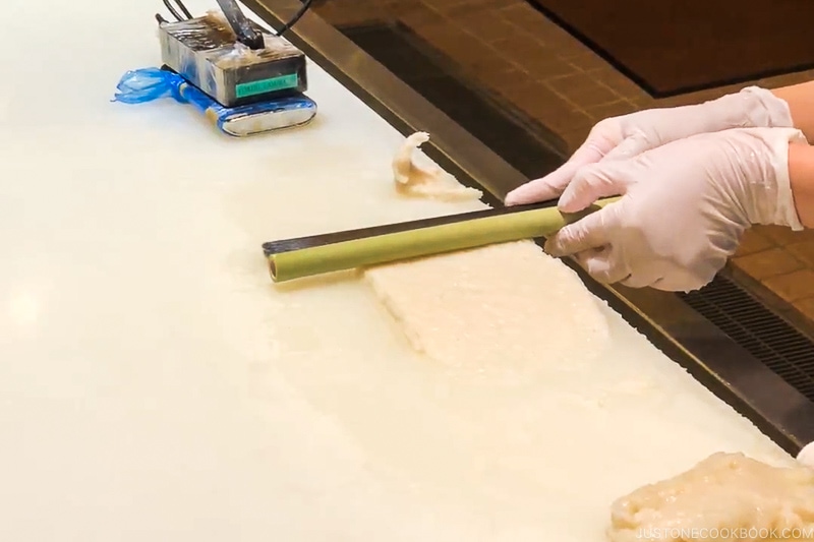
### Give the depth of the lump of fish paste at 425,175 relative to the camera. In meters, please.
1.199 m.

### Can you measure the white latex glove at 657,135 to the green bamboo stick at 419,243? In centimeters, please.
21.1 cm.

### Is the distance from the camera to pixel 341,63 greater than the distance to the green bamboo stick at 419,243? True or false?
True.

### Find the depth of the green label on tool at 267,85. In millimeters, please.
1252 mm.

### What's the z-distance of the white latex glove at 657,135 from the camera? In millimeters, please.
1131 mm.

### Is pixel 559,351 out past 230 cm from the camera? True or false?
False.

